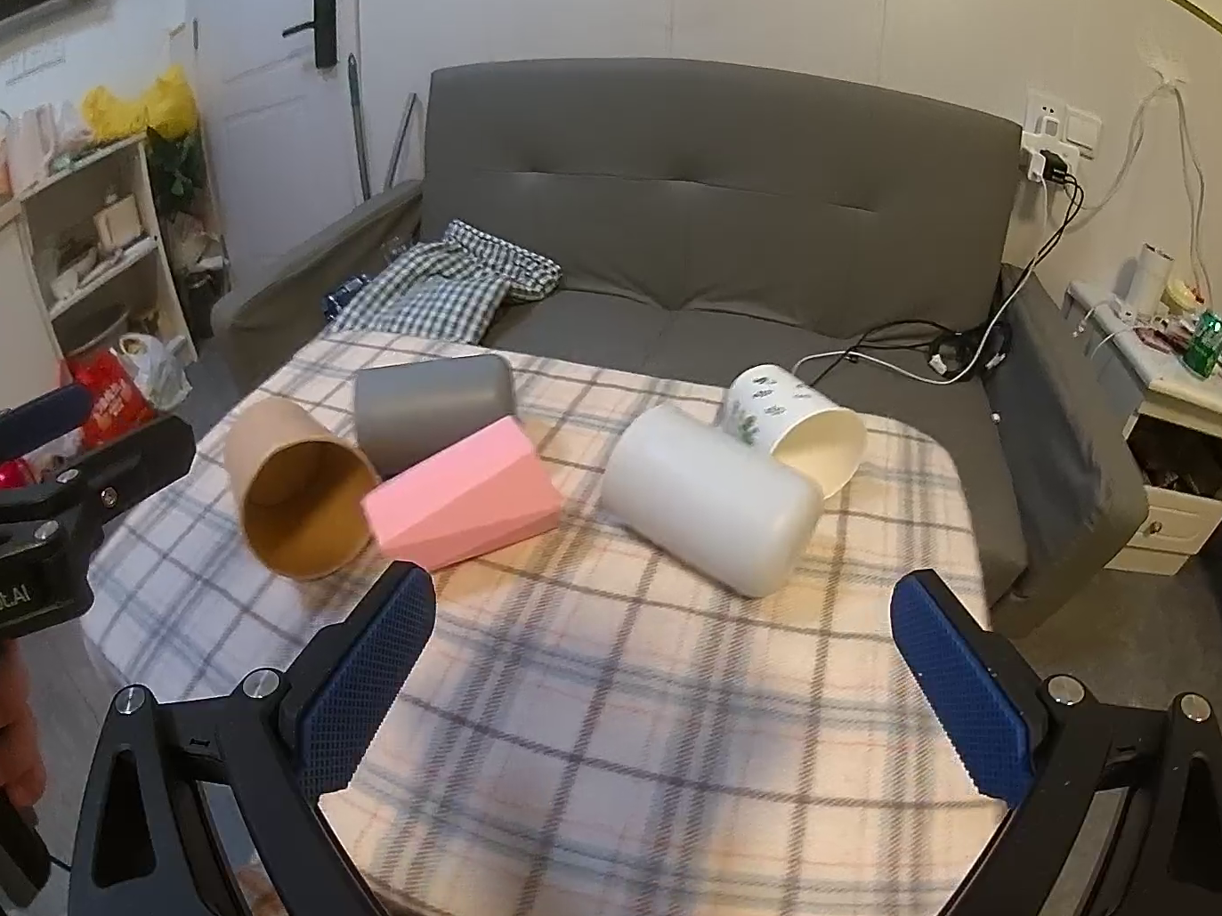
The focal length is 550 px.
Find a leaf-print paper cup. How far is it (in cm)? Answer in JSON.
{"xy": [772, 412], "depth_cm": 32.3}
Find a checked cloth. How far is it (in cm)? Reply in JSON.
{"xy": [619, 762], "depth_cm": 20.4}
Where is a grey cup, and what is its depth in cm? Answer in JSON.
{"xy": [416, 409], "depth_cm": 30.4}
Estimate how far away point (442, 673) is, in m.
0.231
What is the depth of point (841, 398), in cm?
78.0
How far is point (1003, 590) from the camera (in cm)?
58.9
